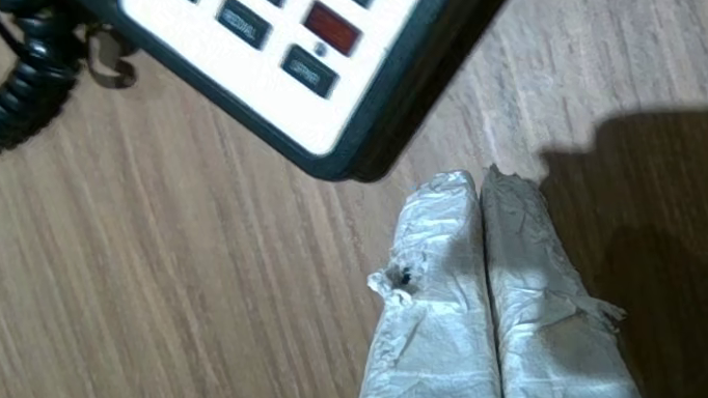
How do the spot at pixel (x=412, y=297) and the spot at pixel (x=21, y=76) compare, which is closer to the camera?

The spot at pixel (x=412, y=297) is nearer.

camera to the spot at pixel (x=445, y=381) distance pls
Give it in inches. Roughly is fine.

Roughly 3in.

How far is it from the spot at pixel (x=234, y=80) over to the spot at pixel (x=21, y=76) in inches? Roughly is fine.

Somewhere around 4in.

